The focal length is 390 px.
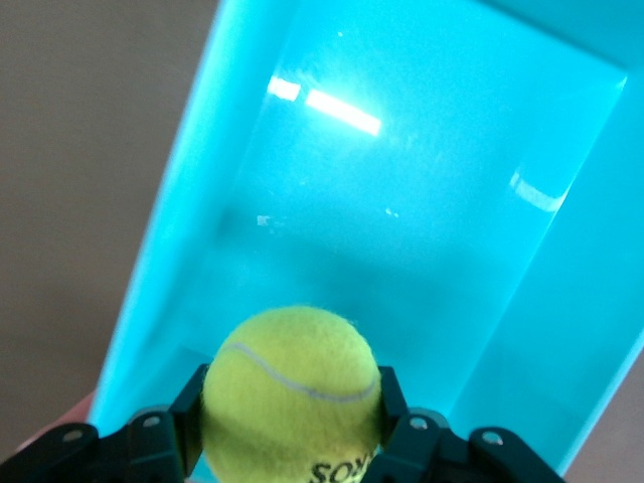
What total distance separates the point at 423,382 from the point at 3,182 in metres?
0.331

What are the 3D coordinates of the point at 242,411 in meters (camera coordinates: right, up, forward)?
(-0.026, -0.053, 0.123)

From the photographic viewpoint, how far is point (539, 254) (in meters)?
0.278

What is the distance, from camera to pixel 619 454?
0.323 metres

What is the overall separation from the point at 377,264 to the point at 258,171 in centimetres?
10.5

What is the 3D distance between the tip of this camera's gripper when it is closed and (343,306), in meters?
0.124

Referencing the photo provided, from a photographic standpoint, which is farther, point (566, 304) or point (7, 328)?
point (7, 328)

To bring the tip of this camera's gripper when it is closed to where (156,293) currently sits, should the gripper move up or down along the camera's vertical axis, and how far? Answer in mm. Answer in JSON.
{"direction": "up", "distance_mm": 33}

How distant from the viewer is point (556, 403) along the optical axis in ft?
0.753

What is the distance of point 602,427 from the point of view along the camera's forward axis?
317mm

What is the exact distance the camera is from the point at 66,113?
0.253 metres

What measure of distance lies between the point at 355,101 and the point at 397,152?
4.4 cm

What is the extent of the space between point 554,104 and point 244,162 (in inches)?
8.34

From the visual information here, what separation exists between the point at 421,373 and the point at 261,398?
206 millimetres

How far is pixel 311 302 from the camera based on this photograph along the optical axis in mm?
283

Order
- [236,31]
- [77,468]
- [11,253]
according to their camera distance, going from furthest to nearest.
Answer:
[11,253]
[236,31]
[77,468]

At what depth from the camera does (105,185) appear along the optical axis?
263 mm

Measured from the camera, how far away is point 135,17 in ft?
0.795

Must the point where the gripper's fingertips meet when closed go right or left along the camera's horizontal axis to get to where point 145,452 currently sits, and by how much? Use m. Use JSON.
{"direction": "left", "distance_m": 0.035}

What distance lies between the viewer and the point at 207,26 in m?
0.244

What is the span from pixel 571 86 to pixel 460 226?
0.383ft

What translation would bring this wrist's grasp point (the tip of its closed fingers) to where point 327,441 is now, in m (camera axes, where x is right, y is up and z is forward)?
(0.012, -0.001, -0.045)

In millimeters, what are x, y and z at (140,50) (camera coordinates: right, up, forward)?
(-118, 123, 246)

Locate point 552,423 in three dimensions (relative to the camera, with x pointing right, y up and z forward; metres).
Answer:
(0.135, -0.106, 0.228)

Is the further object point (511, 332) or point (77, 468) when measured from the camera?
point (511, 332)

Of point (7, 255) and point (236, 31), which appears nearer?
point (236, 31)

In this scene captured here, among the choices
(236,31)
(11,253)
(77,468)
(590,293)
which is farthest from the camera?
(11,253)
